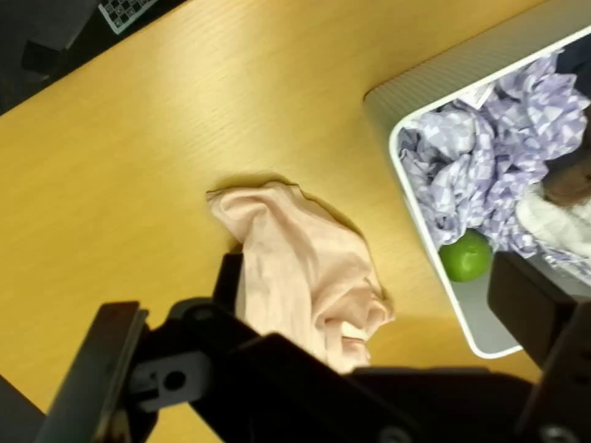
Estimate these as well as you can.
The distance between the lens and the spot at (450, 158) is forty-five centimetres.
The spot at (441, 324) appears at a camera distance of sixty-seven centimetres.
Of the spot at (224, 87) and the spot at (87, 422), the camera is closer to the spot at (87, 422).
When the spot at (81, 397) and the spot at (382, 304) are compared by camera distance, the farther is the spot at (382, 304).
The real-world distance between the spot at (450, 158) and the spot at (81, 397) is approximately forty-two centimetres.
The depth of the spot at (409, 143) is forty-six centimetres.
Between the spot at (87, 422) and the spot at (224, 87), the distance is forty-seven centimetres.
